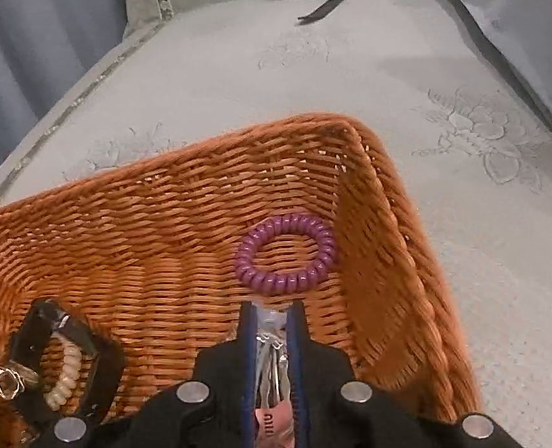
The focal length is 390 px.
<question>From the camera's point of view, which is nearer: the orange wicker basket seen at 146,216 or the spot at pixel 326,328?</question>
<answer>The spot at pixel 326,328</answer>
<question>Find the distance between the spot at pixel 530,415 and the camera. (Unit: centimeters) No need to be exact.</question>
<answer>14 cm</answer>
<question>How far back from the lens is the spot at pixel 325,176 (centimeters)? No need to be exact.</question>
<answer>21 cm</answer>
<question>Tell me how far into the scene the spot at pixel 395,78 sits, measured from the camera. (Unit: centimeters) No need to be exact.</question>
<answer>37 cm</answer>
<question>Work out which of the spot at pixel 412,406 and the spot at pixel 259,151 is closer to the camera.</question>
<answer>The spot at pixel 412,406</answer>
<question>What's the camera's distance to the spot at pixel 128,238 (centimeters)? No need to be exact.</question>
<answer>24 cm</answer>
